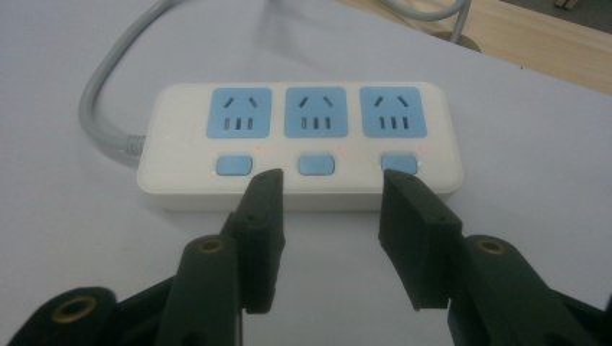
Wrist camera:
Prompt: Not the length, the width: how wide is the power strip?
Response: roughly 0.072 meters

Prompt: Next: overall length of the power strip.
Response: roughly 0.165 meters

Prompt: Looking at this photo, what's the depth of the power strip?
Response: roughly 0.163 meters

